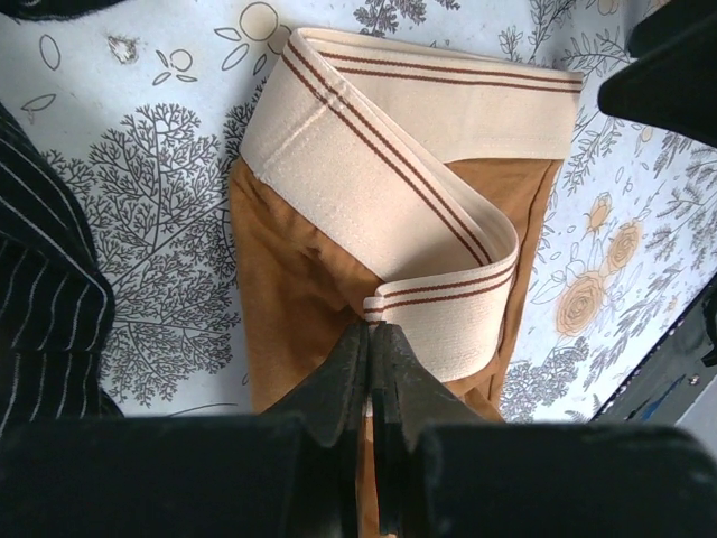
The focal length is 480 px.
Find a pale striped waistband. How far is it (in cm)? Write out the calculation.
Position in the image: (433, 229)
Opposite edges: (246, 130), (513, 229)
Apparent size = √((513 − 246)² + (229 − 130)²) = 285 px
Physical size ≈ 8.9 cm
Depth = focal length × physical size / apparent size = 480 × 8.9 / 285 = 15.0 cm
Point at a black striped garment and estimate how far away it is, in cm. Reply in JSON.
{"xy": [10, 302], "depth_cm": 10.3}
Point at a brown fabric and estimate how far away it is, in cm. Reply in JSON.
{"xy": [307, 285], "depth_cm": 15.7}
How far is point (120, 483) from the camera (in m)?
0.031
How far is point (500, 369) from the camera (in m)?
0.247
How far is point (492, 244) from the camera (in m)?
0.161
